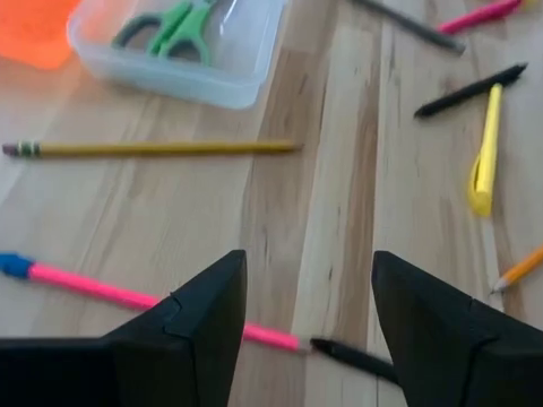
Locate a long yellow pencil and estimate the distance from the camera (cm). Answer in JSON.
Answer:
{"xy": [149, 147], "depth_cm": 24.1}

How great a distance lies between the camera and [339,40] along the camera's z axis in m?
0.326

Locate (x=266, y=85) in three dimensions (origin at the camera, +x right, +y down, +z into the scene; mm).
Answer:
(-4, -92, 287)

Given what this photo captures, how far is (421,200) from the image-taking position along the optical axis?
25.5 cm

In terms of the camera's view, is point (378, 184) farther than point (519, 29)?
No

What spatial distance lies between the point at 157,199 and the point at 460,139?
234mm

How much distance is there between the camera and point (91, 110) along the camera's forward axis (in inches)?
10.00

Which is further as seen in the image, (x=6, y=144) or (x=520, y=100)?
(x=520, y=100)

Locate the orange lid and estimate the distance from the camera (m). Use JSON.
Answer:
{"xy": [9, 27], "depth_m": 0.269}

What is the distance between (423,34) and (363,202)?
0.203 metres

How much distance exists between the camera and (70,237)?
21.1 centimetres

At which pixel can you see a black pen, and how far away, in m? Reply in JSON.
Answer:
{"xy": [470, 92], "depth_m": 0.308}

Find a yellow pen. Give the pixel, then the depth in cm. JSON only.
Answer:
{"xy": [483, 153], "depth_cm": 27.5}

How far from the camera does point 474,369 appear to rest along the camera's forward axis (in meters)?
0.059

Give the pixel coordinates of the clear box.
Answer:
[240,74]

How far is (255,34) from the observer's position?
0.310m

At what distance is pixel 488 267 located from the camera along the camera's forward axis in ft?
0.774

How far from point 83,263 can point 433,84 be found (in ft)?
0.992

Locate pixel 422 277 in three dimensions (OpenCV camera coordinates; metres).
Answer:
(0.036, 0.017, 0.085)

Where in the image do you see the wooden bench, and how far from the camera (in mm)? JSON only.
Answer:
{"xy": [336, 170], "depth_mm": 258}

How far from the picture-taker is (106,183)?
0.229 meters

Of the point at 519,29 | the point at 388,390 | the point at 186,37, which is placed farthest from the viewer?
the point at 519,29

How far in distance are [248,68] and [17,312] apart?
0.221 m
